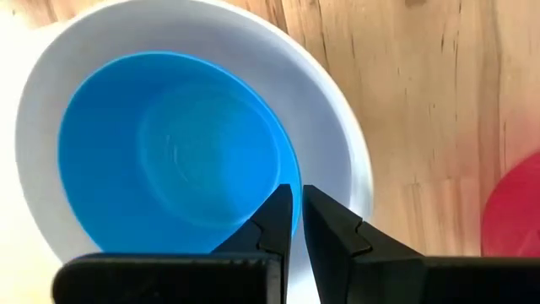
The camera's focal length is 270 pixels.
Fingertips to the blue bowl at <169, 152>: how far? A rough figure will do. -> It's 0.09 m.
